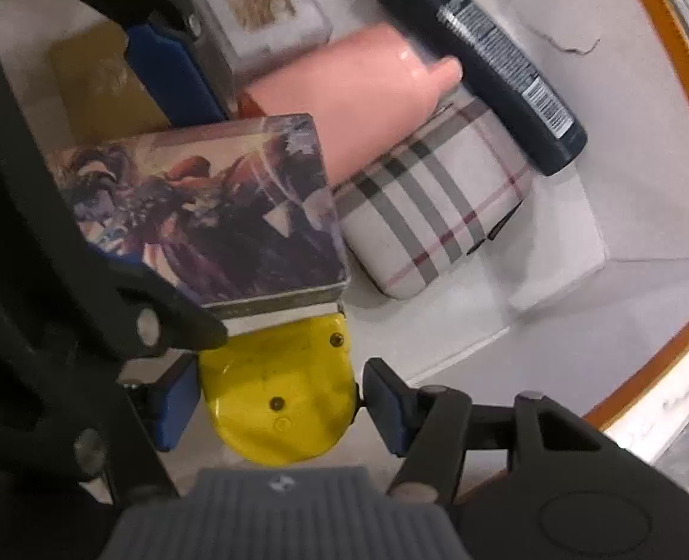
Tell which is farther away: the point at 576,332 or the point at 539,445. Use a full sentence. In terms of distance to the camera, between the point at 576,332 and the point at 539,445 the larger belongs to the point at 576,332.
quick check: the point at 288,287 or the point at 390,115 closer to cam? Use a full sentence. In this photo, of the point at 288,287 and the point at 390,115, the one closer to the camera is the point at 288,287.
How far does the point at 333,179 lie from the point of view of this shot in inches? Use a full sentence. The z-distance from the camera to the point at 333,179 is 6.0 in.
